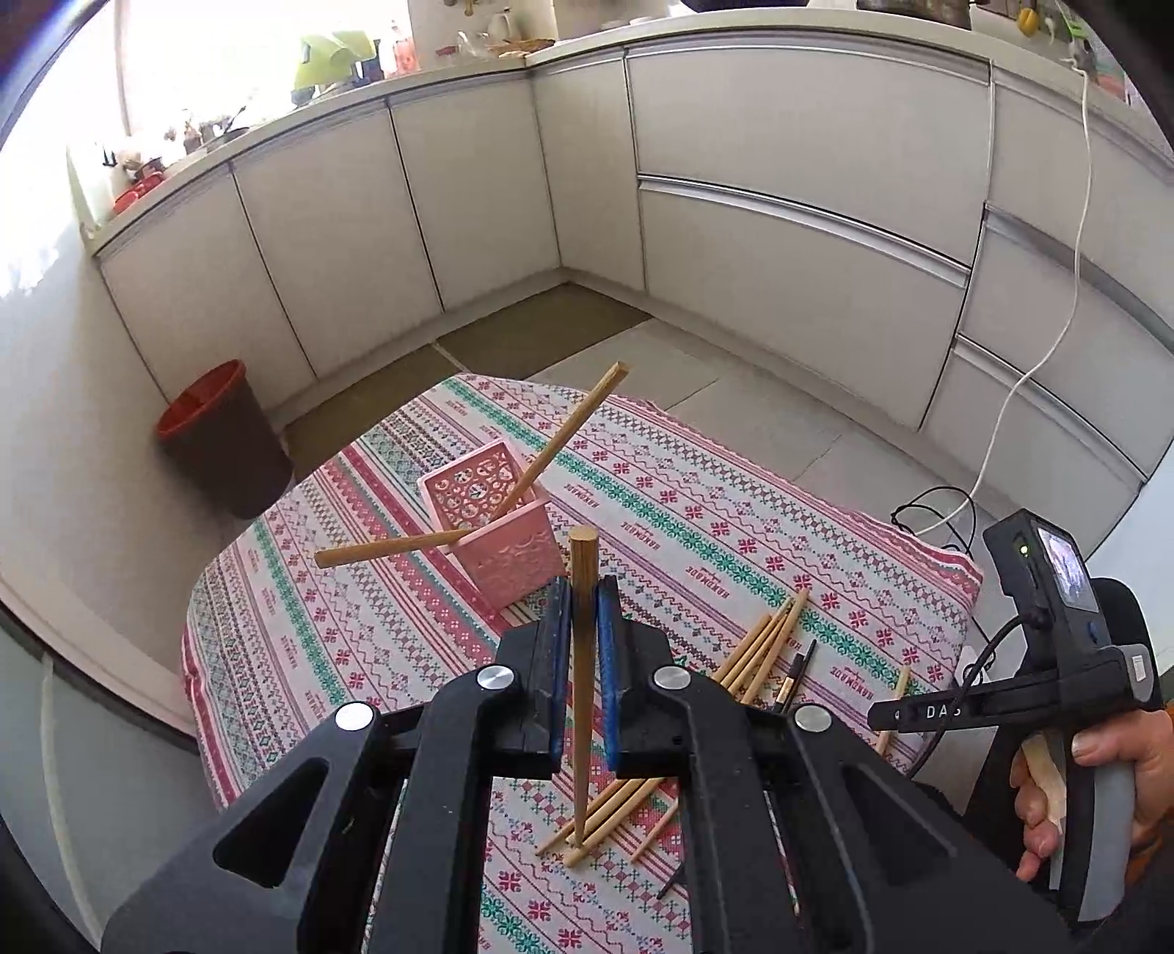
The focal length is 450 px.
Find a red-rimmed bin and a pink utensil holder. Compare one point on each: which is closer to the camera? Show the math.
Red-rimmed bin: at (213, 428), depth ≈ 67.7 cm
Pink utensil holder: at (511, 555), depth ≈ 31.7 cm
Depths: 31.7 < 67.7
Answer: pink utensil holder
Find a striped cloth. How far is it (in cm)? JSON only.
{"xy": [706, 538], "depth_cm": 38.0}
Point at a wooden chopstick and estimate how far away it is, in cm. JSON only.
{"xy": [902, 680], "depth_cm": 25.9}
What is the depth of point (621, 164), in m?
0.878
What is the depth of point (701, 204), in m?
0.788
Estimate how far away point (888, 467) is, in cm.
73.2
